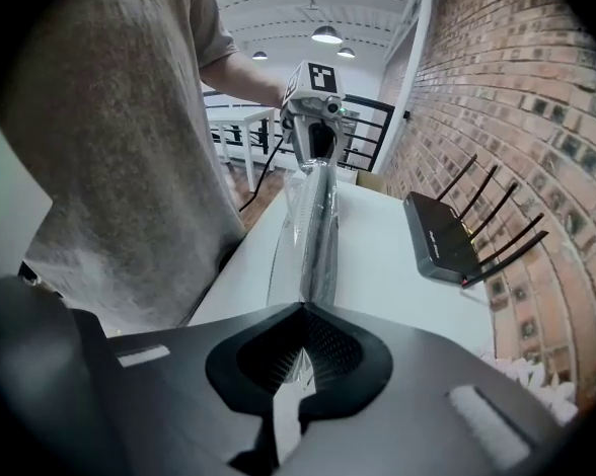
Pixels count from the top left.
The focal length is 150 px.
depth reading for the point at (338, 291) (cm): 24.3
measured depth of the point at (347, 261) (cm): 27.8
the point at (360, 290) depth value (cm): 24.5
